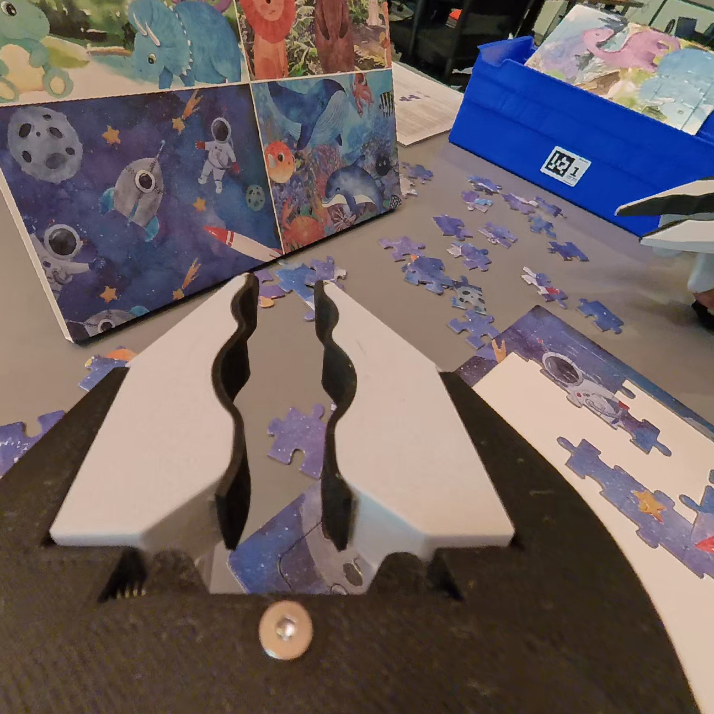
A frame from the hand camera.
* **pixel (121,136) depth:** 0.203 meters
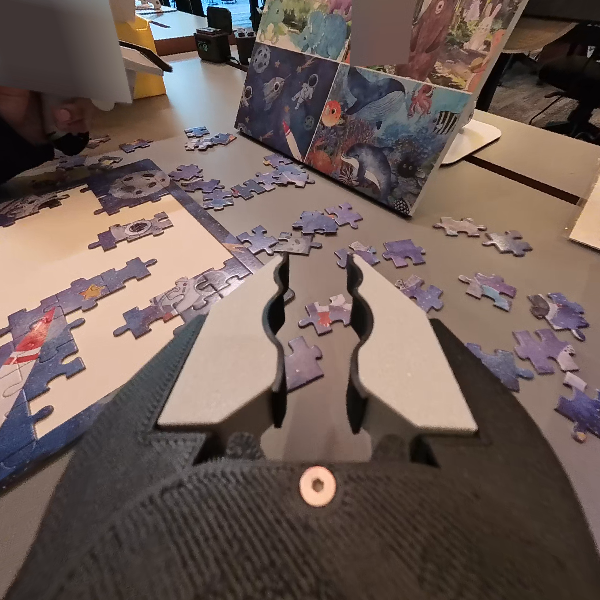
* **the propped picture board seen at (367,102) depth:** 0.290 meters
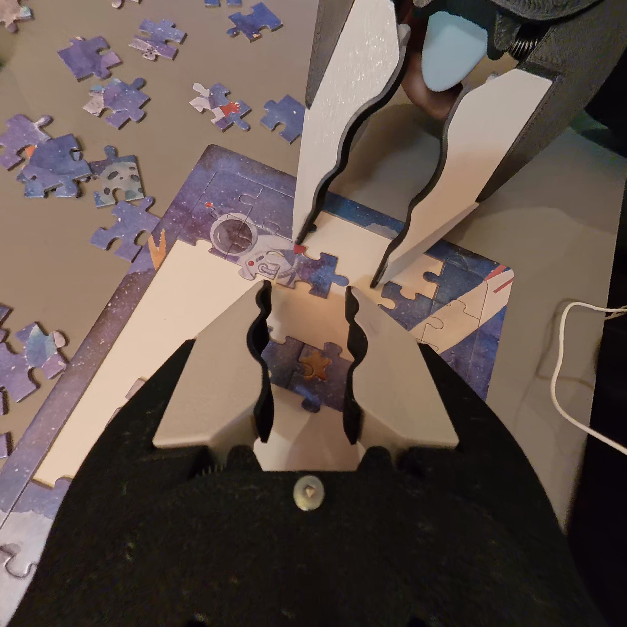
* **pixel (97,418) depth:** 0.132 meters
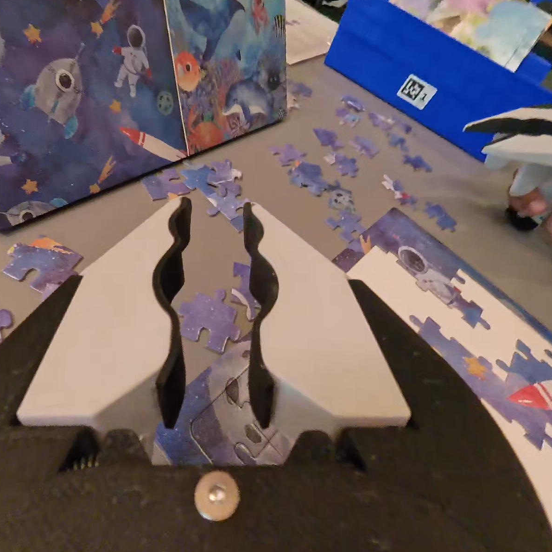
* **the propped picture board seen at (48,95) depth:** 0.182 meters
